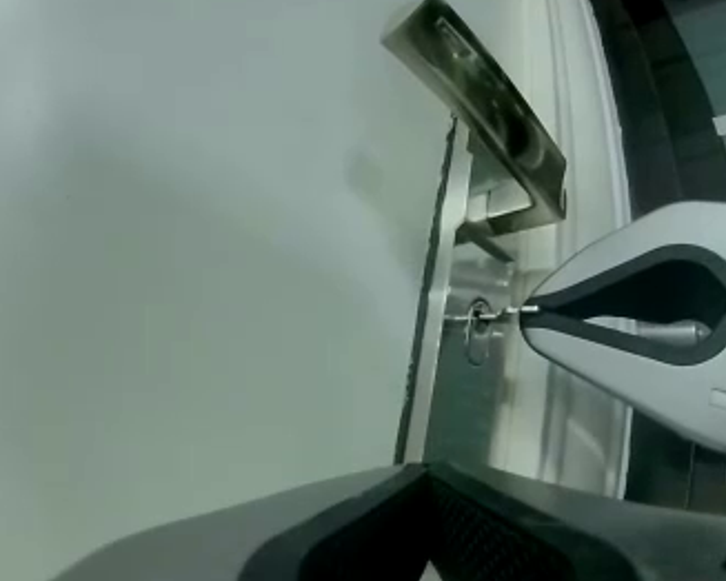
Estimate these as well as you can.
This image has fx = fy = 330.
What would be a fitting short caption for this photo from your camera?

Key at a door lock

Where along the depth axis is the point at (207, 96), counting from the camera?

117 millimeters

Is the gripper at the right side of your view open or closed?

It is closed, with its tips pinched together on a key.

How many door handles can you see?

There is one door handle.

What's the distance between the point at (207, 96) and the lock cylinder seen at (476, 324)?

166 millimeters

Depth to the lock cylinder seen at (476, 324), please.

178 millimeters

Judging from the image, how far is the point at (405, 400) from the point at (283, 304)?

76 millimeters

